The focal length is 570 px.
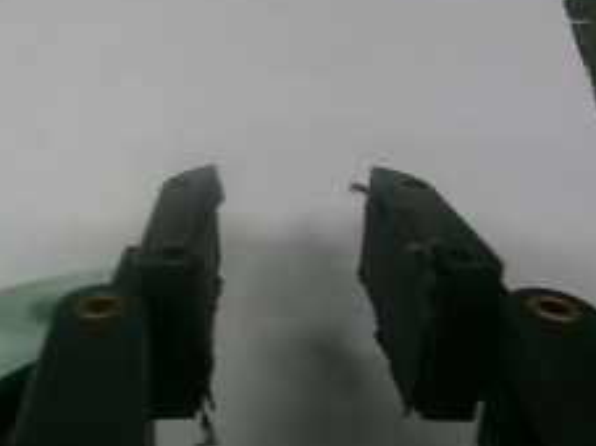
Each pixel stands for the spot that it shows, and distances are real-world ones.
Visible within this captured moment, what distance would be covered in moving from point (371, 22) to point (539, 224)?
82mm

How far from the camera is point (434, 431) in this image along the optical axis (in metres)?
0.118

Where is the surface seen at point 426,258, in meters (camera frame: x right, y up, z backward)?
(0.016, -0.004, -0.077)

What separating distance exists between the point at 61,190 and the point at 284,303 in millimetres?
66

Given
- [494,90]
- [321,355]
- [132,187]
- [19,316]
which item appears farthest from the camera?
[494,90]

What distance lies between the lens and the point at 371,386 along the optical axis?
0.400 ft

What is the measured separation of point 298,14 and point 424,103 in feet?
0.174

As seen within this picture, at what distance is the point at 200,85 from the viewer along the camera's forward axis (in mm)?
166

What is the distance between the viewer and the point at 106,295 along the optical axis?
0.070m

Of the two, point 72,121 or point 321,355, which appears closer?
point 321,355

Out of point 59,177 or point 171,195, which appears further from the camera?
point 59,177

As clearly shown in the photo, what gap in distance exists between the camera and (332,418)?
11.8 centimetres

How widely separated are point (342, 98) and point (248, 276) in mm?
62

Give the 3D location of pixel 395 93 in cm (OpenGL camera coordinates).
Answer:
(2.7, 3.7, -16.6)

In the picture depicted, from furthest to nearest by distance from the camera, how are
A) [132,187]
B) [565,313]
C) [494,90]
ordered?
[494,90]
[132,187]
[565,313]

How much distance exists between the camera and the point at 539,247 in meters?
0.141

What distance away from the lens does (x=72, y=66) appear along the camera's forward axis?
0.556 feet

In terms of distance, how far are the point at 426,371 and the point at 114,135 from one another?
11.2cm

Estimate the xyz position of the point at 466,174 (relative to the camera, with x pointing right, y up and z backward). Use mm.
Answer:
(43, 13, -152)

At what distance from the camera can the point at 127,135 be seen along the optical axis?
0.155m

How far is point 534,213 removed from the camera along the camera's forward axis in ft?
0.477

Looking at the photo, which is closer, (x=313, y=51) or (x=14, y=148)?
(x=14, y=148)

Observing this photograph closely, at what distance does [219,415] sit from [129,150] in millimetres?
75
